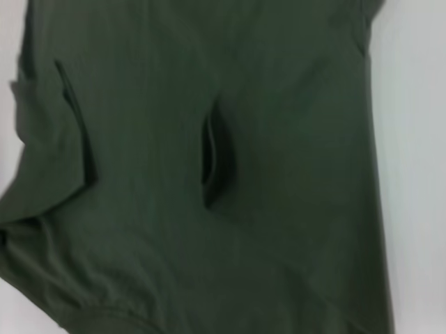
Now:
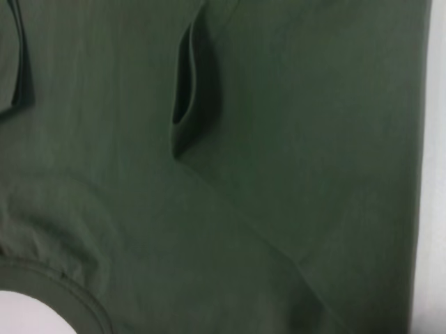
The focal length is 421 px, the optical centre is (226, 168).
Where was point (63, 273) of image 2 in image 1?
[130, 311]
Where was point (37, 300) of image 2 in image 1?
out of view
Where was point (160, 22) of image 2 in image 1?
[187, 111]
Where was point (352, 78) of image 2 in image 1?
[322, 139]
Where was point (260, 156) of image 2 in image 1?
[267, 200]
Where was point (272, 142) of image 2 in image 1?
[274, 189]
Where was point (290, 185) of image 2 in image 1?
[290, 219]
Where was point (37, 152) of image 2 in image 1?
[104, 217]
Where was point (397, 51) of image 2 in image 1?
[348, 117]
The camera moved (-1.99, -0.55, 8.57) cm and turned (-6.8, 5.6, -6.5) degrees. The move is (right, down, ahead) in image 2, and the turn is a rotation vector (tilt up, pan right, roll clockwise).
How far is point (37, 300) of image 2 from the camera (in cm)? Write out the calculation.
Same point in image 1: out of view, so can't triangulate
Depth ≈ 34.4 cm
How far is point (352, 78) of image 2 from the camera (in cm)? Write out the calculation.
Same point in image 1: (322, 139)
Lens distortion: small
Without the rotation = (322, 139) rotated by (6.8, -5.6, 6.5) degrees = (286, 98)
Parallax in x = 286 - 352 = -66 px
Pixels from centre = 286 - 226 = 60 px
Depth = (focal length · move right - pixels from centre · move ahead) / parallax = (421 · (-1.99) - 60 · 8.57) / (-66) = (-837.79 - 514.2) / (-66) = -1351.99 / (-66) = 20.5 cm
